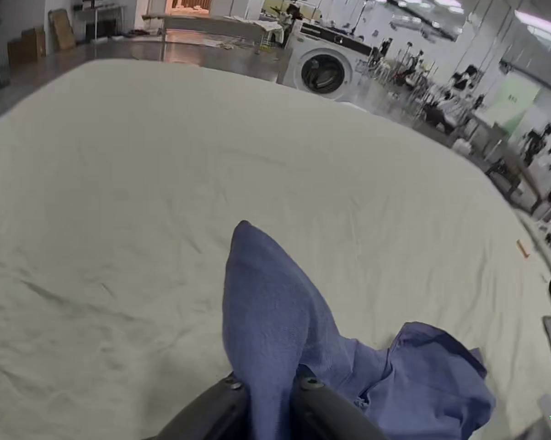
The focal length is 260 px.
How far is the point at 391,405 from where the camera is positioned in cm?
16.0

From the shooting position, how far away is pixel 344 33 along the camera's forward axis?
170.7 centimetres

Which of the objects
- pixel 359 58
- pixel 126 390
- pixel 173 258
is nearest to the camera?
pixel 126 390

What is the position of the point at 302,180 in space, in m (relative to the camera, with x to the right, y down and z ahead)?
(0.052, -0.076, 0.493)

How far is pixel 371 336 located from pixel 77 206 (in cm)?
45.7

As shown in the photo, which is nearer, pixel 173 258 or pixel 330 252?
pixel 173 258

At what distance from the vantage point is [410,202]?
0.57 meters

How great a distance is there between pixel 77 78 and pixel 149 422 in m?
1.02

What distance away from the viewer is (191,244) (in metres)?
0.33

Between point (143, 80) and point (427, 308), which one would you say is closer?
point (427, 308)

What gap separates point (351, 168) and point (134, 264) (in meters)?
0.49

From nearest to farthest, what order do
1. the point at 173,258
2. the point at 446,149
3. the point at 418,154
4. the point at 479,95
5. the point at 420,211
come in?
the point at 173,258, the point at 420,211, the point at 418,154, the point at 446,149, the point at 479,95

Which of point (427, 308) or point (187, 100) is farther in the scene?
point (187, 100)

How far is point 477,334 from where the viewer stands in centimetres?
34.8

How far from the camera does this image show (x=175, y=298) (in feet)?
0.89

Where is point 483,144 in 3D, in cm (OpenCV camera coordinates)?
(472.1, -192.6, 458.4)

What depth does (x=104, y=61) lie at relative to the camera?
808 millimetres

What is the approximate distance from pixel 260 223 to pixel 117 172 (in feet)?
0.85

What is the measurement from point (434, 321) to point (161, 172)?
51.4 centimetres

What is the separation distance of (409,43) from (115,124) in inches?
354.57

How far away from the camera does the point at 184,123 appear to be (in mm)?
541

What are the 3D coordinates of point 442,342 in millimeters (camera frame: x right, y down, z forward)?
(219, 152, 264)

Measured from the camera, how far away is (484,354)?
0.32 m
